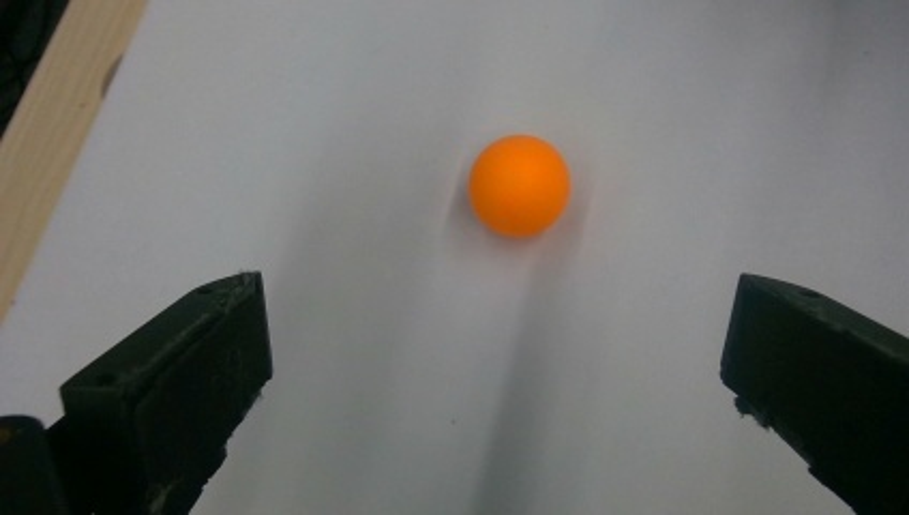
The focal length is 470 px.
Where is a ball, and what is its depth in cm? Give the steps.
Location: (519, 185)
Endpoints: (468, 186), (571, 186)
Size in pixels = 571 - 468 = 103 px
True size ≈ 4.0 cm
Distance = focal length · true size / size in pixels = 470 · 4.0 / 103 = 18.3 cm
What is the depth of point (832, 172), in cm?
18.9
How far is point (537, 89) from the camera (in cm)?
22.5
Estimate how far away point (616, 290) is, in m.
0.19
